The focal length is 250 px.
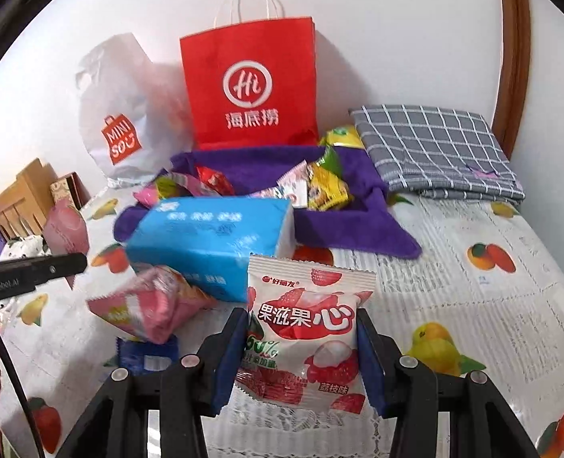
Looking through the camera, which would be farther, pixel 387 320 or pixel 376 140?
pixel 376 140

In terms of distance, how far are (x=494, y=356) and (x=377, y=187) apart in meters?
0.235

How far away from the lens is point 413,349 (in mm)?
159

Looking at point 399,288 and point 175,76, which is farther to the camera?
point 175,76

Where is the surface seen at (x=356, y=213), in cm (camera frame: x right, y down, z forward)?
(7.6, -1.6, 24.7)

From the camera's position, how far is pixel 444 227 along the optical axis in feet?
0.896

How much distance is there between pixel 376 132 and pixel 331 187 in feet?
0.704

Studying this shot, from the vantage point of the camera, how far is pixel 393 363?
0.227 feet

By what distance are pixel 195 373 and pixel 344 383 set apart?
6.2 cm

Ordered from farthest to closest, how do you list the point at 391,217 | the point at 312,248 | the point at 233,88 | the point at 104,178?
1. the point at 104,178
2. the point at 233,88
3. the point at 312,248
4. the point at 391,217

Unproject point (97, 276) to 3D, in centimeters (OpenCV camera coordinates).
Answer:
(-24.5, 5.5, 25.6)

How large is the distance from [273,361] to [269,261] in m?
0.054

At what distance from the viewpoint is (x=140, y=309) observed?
143 mm

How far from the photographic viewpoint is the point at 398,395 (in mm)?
58

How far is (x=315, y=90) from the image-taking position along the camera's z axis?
14.55 inches

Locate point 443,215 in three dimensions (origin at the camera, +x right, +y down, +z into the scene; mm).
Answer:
(228, -24, 296)

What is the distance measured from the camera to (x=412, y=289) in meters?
0.207

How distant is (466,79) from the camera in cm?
36.7

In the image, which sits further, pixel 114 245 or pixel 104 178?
pixel 104 178

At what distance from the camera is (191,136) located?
466 mm

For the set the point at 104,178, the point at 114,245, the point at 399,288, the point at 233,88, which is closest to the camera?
the point at 399,288

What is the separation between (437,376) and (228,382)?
0.076 meters

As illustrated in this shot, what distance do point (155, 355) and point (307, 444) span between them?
0.424ft
